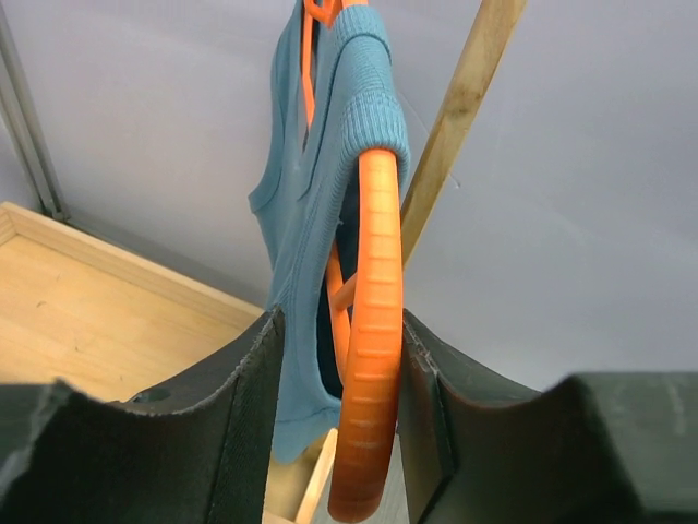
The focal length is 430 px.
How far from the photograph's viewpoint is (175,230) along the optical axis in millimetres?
666

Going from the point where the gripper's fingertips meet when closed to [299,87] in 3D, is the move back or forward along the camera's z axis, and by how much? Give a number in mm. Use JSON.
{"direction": "forward", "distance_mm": 185}

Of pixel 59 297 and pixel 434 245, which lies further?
pixel 59 297

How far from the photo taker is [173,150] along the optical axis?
1.835 ft

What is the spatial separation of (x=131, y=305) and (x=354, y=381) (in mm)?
583

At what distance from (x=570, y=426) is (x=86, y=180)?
78.0 cm

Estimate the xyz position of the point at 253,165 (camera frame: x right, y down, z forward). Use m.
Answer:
(-0.118, -0.121, 0.526)

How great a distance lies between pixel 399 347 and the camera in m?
0.106

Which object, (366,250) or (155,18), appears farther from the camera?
(155,18)

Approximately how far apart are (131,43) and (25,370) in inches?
15.87

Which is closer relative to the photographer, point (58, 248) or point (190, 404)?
point (190, 404)

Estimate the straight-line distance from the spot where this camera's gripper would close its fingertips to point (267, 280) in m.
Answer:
0.522

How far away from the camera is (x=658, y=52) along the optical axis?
310mm

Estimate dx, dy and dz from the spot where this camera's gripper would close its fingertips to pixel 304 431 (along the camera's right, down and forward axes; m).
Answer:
(-0.027, 0.093, 0.134)

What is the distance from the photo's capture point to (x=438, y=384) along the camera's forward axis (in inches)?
3.26

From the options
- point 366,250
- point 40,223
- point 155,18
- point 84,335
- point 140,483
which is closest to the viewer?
point 140,483

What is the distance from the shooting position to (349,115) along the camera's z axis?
12.6 centimetres

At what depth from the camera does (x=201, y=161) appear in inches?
21.78

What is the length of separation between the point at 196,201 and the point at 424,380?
578 mm

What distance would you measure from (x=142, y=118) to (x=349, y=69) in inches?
19.68

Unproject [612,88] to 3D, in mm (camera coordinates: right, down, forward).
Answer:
(208, -139, 335)

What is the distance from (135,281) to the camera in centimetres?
61.4

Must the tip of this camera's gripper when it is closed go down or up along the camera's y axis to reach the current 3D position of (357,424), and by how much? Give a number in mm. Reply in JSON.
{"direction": "down", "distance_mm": 20}

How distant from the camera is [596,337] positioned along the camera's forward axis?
493mm

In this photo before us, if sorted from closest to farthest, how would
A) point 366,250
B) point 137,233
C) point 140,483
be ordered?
point 140,483 < point 366,250 < point 137,233

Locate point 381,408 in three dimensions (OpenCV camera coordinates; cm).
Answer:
(0.7, 3.4, 10.2)
